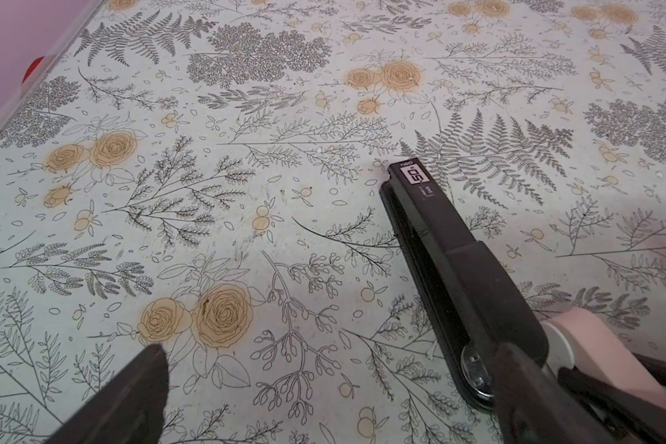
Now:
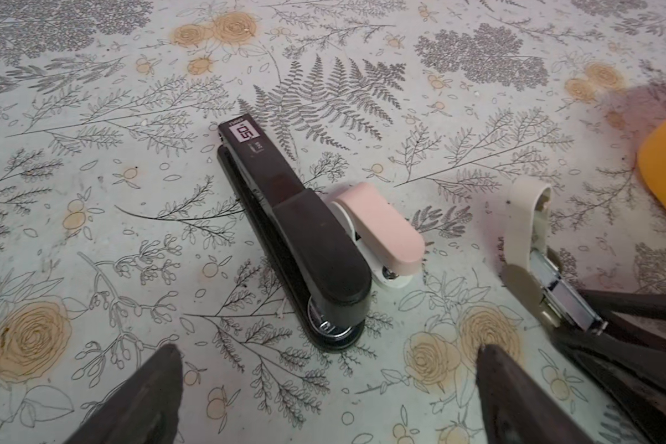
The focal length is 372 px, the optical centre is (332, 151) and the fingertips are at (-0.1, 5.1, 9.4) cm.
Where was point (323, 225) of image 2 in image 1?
[498, 280]
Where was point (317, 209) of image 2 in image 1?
[490, 263]
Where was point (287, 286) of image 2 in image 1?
[439, 330]
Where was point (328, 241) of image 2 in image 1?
[504, 297]
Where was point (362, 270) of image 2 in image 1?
[539, 336]
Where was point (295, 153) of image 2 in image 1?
[453, 202]
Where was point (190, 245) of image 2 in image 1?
[351, 267]
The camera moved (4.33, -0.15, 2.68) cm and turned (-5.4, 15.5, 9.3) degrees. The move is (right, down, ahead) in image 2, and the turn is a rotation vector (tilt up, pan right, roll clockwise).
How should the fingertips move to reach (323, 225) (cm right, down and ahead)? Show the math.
Match in image 1: (498, 280)
Lens distortion: small
Corrected for the turn = (498, 280) rotated by (5.4, -15.5, -9.3) degrees = (399, 215)
Shift in x = 399 − 323 = 76 px
Pixels from centre = 399 − 332 = 67 px
Depth = (focal length × move right − pixels from centre × move ahead) / shift = (372 × 4.33 − 67 × 2.68) / 76 = (1610.76 − 179.56) / 76 = 1431.2 / 76 = 18.8 cm
Right of the camera ≈ -0.4 cm
Down from the camera ≈ 3.5 cm
Offset = (right, down, depth) − fingertips = (-0.4, 3.5, 18.8) − (-0.1, 5.1, 9.4) = (-0.3, -1.6, 9.4) cm
Would the fingertips close on that exact spot? no
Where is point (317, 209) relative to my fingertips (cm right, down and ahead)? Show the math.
Match in image 1: (490, 263)
Lens distortion: small
Corrected for the turn = (490, 263) rotated by (5.4, -15.5, -9.3) degrees = (391, 202)
Shift in x = 391 − 317 = 74 px
Pixels from centre = 391 − 332 = 59 px
Depth = (focal length × move right − pixels from centre × move ahead) / shift = (372 × 4.33 − 59 × 2.68) / 74 = (1610.76 − 158.12) / 74 = 1452.64 / 74 = 19.6 cm
Right of the camera ≈ -0.8 cm
Down from the camera ≈ 2.9 cm
Offset = (right, down, depth) − fingertips = (-0.8, 2.9, 19.6) − (-0.1, 5.1, 9.4) = (-0.7, -2.2, 10.2) cm
Would the fingertips close on that exact spot? no
